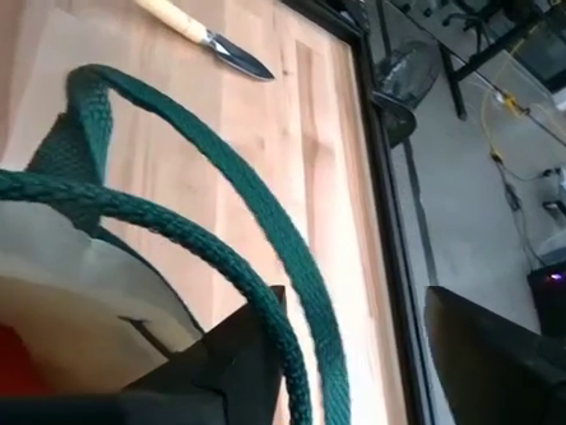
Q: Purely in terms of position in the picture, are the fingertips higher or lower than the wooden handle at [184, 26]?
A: lower
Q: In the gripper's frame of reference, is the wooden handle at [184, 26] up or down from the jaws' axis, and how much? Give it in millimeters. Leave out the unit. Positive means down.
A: -96
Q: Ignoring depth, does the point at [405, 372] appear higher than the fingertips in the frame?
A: no
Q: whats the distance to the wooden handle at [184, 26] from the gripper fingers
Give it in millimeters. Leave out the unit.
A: 342
